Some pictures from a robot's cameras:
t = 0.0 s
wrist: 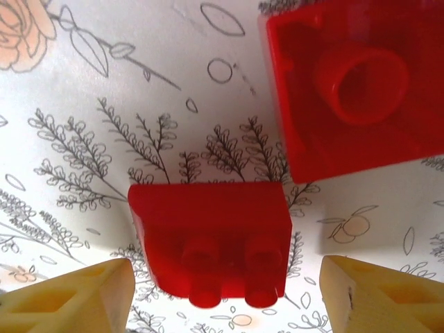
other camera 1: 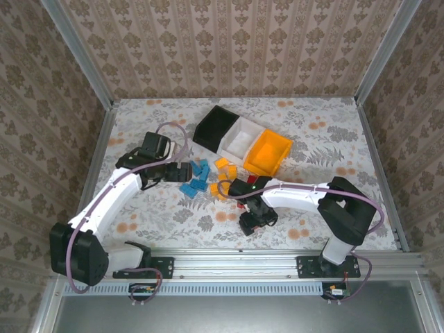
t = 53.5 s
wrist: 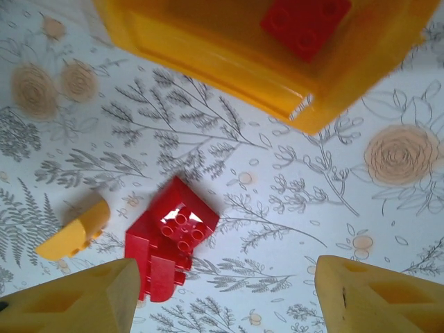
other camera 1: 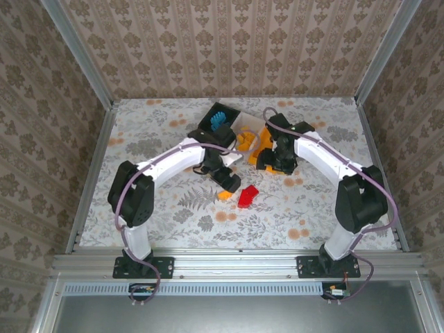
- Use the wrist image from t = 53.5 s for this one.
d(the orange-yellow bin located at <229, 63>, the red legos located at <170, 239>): 5.3 in
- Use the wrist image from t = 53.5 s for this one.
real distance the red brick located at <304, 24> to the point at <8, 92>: 8.8 in
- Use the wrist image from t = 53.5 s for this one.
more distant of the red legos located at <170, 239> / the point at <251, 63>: The red legos located at <170, 239>
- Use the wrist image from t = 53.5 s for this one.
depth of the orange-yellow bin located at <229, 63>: 4.9 in
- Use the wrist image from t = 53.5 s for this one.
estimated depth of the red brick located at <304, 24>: 5.1 in
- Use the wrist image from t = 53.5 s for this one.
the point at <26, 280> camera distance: 11.4 in
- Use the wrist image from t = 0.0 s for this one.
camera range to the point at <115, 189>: 3.4 in
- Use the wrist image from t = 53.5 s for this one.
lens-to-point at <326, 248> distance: 7.8 in
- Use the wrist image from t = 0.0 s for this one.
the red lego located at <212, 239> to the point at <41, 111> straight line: 2.3 in
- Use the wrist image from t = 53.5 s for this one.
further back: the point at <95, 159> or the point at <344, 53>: The point at <95, 159>
